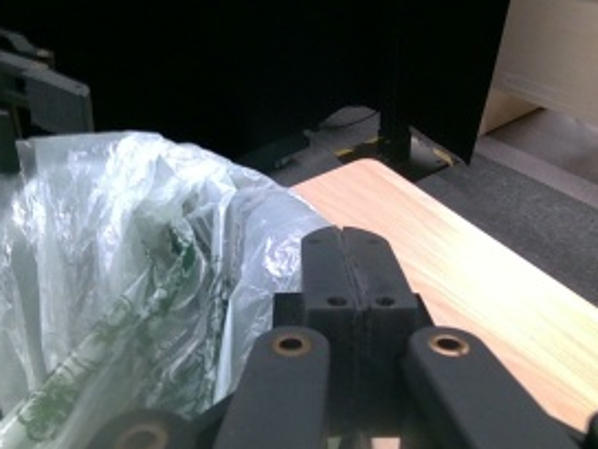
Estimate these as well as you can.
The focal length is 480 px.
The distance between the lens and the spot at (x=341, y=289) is 8.6 centimeters.
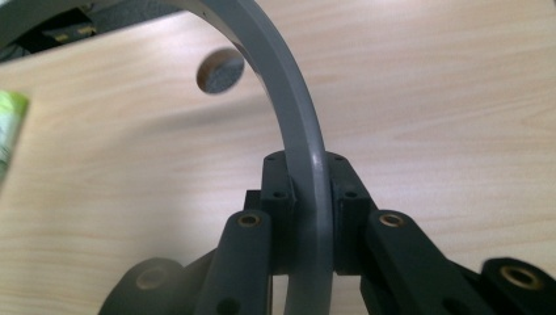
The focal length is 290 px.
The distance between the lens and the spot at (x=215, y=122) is 24.6 centimeters.
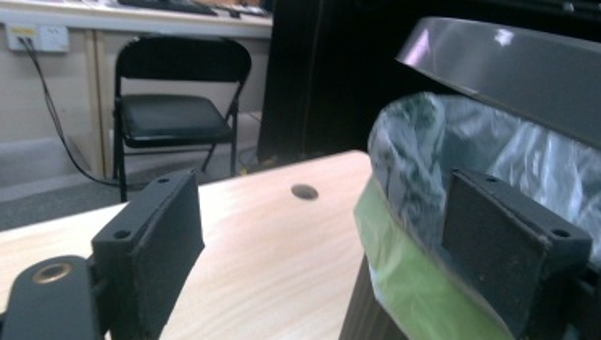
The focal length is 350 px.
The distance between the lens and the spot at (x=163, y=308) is 7.6 centimeters.
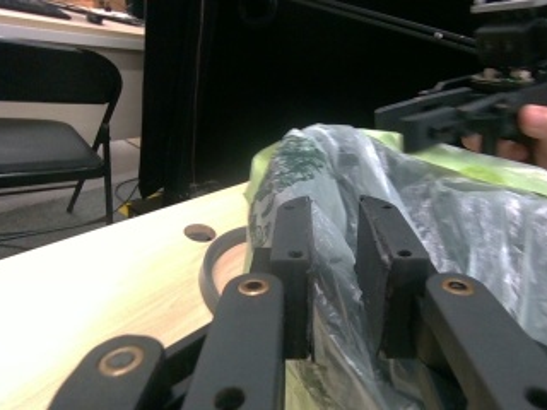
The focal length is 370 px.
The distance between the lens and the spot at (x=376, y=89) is 119.6 centimeters.
